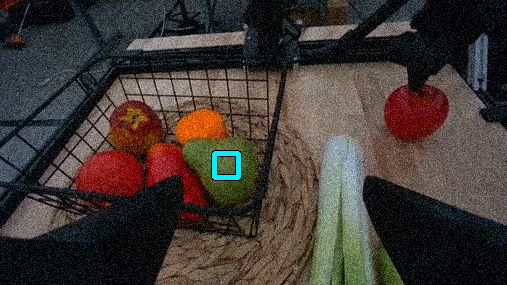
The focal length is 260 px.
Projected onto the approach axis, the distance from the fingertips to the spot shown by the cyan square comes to 16.3 centimeters.
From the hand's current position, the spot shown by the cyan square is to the left.
